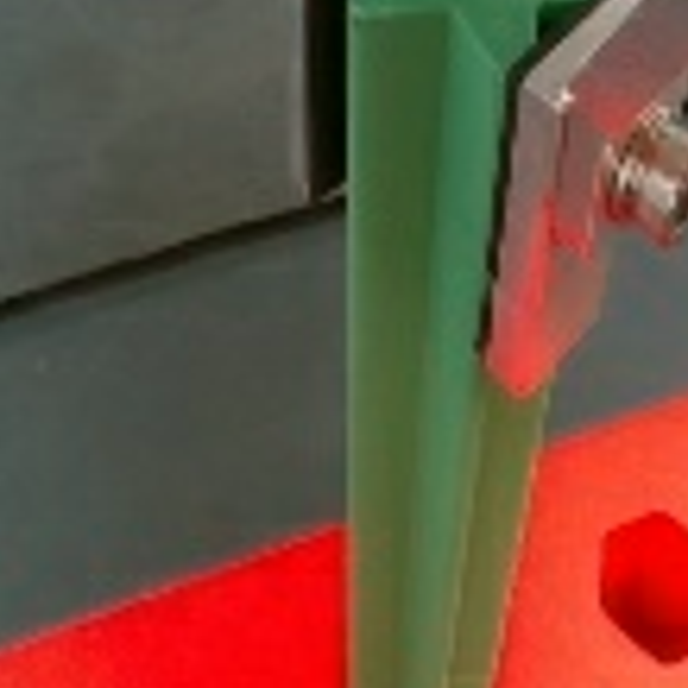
depth to the spot at pixel x=362, y=15:
12.5 cm
the spot at pixel x=72, y=508 camera range:
32.4 cm
camera depth of the spot at pixel x=602, y=665:
24.3 cm
lens-to-spot at pixel x=438, y=135 distance:
13.4 cm
measured depth of the spot at pixel x=274, y=489:
32.9 cm
the spot at pixel x=255, y=350 observed depth:
35.9 cm
range to the spot at pixel x=426, y=135:
13.4 cm
